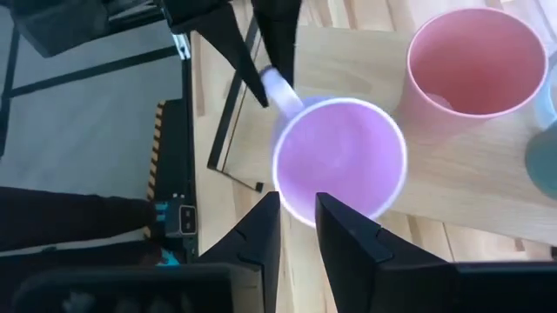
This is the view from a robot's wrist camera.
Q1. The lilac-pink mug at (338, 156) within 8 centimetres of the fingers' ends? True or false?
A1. False.

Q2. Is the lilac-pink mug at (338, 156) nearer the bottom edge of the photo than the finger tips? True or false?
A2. False.

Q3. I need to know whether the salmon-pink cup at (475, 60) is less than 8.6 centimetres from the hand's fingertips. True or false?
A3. False.

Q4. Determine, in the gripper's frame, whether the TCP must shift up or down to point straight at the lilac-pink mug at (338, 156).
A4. Down.

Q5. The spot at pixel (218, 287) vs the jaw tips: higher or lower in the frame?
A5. Lower.

